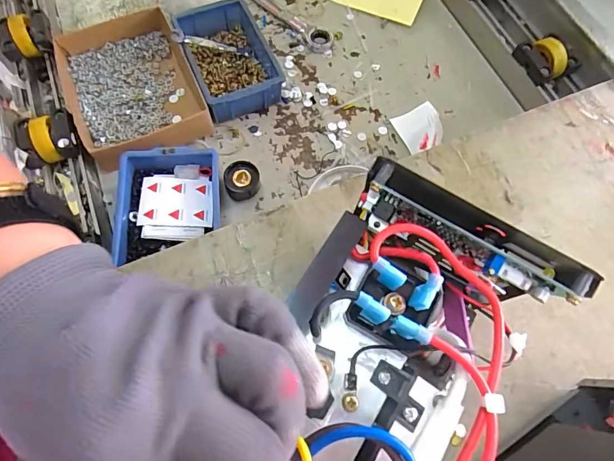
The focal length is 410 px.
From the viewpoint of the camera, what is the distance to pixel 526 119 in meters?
0.413

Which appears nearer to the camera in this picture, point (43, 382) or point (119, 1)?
point (43, 382)

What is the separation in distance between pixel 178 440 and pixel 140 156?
0.334m

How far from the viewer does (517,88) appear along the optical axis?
48.2 cm

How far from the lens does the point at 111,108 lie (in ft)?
1.509

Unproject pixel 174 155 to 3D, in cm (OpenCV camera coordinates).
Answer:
(-13.7, -7.9, 41.1)

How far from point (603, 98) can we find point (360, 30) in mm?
294

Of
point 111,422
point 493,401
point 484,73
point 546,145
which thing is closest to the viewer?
point 111,422

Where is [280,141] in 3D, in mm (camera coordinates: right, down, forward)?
(-33, -110, 483)

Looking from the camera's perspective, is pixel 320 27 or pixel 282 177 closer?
pixel 282 177

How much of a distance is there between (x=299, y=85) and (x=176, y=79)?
15.4 cm

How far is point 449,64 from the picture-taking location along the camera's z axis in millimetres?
517

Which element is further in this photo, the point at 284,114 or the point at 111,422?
the point at 284,114

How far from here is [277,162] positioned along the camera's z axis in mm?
475

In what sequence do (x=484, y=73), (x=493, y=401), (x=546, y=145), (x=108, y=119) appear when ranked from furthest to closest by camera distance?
(x=484, y=73)
(x=108, y=119)
(x=546, y=145)
(x=493, y=401)

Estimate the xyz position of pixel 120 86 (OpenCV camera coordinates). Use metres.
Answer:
(-0.226, -0.175, 0.470)

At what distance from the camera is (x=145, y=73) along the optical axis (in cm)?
48.0

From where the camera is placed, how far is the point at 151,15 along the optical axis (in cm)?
46.7

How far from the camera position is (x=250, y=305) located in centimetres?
16.3

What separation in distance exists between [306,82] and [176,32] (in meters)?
0.168

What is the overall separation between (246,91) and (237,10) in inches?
5.20

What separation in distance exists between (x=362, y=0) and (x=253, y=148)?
0.272m

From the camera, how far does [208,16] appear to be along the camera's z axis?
1.592ft
